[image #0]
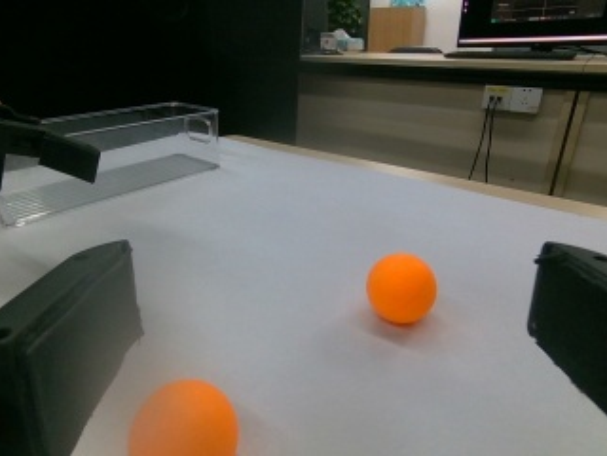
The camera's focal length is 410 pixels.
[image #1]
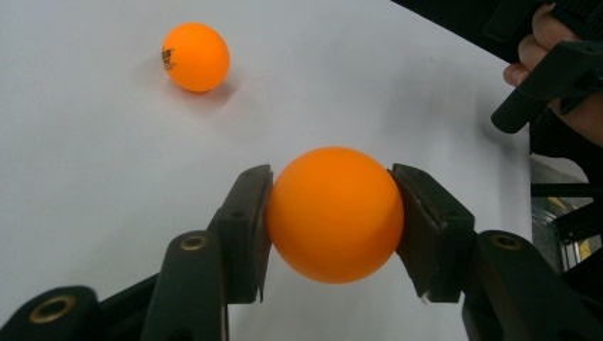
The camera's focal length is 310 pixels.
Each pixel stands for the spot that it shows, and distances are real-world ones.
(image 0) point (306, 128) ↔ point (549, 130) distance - 0.98 metres
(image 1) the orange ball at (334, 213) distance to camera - 0.07 metres
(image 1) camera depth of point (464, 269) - 0.06 metres
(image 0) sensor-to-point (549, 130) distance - 1.29 metres
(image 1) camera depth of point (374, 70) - 0.27 metres
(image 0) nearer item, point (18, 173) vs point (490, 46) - Point (18, 173)
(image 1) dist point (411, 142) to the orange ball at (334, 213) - 0.19 metres
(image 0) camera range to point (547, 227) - 0.36 metres
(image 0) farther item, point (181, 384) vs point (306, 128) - Point (306, 128)
